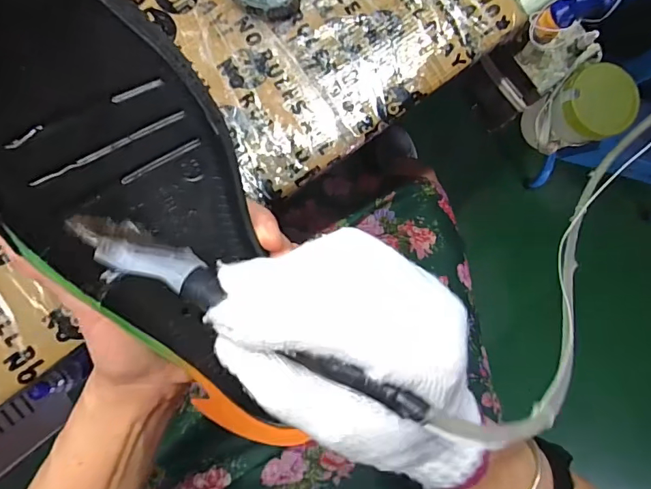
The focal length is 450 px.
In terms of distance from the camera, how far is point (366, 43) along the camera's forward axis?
37.0 centimetres

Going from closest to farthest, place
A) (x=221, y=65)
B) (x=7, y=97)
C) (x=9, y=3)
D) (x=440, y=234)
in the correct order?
(x=9, y=3), (x=7, y=97), (x=221, y=65), (x=440, y=234)

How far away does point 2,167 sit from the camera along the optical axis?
0.630ft

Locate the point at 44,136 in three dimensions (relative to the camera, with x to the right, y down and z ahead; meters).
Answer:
(-0.110, -0.044, 0.193)

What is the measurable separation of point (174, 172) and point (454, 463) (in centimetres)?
19.6

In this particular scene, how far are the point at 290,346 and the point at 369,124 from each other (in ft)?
0.799

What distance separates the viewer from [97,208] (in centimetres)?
21.6

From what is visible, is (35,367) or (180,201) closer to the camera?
(180,201)

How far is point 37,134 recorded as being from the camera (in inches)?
7.56

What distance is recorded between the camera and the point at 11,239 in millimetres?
199

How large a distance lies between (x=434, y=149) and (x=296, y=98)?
2.752ft

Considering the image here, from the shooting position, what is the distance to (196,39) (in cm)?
36.7

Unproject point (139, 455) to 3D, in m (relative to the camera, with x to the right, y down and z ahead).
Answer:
(-0.105, 0.121, 0.293)

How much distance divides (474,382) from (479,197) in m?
0.774

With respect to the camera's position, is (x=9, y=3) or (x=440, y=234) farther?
(x=440, y=234)

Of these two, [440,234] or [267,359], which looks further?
[440,234]

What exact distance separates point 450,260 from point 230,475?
0.313m

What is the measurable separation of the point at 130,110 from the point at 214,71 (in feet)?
0.639

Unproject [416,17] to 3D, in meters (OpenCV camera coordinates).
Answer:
(0.080, -0.200, 0.370)

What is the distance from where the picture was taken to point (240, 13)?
36.8 centimetres

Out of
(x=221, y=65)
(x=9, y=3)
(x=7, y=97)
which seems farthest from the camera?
(x=221, y=65)

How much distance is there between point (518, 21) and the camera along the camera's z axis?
0.368m

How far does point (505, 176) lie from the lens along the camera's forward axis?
1111 mm
